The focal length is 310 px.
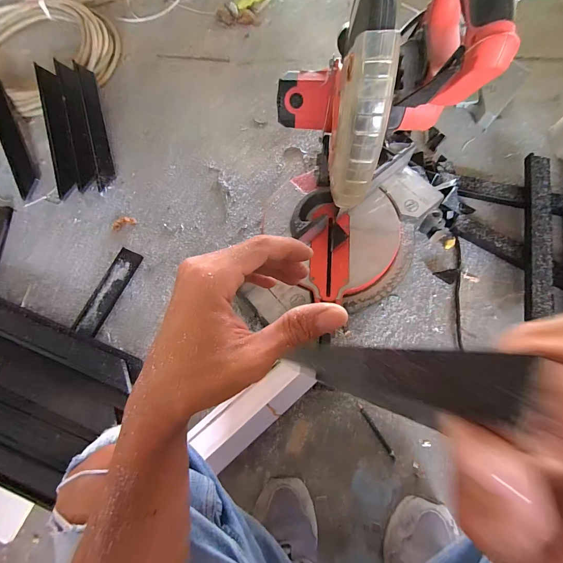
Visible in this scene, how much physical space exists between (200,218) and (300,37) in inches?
23.39

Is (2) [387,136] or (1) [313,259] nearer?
(1) [313,259]

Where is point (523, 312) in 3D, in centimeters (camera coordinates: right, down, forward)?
(45.9, 5.9, 59.9)

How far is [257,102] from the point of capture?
0.796m

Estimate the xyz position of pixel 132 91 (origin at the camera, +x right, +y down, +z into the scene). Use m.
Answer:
(-0.379, -0.485, 0.784)

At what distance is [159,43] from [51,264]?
2.200 feet

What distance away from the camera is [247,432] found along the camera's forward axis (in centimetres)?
50.0

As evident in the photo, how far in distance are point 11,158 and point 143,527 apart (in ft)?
2.819

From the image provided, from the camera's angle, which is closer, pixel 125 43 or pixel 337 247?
pixel 337 247

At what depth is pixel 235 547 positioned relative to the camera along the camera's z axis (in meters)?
0.290

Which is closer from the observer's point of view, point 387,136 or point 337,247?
point 337,247

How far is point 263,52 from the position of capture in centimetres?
84.3

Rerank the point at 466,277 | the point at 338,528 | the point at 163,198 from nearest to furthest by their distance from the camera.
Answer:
the point at 338,528 → the point at 466,277 → the point at 163,198

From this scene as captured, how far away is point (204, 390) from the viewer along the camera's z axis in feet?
0.611

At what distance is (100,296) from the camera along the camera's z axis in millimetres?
631

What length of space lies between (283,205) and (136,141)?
0.417 m

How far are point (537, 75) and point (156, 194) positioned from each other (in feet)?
3.317

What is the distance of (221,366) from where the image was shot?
0.603 ft

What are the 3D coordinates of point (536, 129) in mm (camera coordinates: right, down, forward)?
(594, -356, 735)

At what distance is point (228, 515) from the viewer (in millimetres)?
326

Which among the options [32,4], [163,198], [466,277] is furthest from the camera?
[32,4]

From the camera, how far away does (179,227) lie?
0.696m

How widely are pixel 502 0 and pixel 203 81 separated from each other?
738mm
